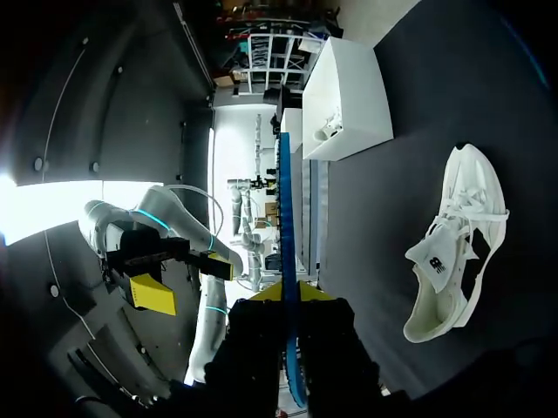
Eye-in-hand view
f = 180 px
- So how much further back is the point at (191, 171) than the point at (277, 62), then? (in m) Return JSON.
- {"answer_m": 1.19}
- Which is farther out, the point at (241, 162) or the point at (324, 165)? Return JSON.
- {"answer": "point at (241, 162)"}
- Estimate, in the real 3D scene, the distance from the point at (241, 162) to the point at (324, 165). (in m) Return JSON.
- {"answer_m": 3.94}
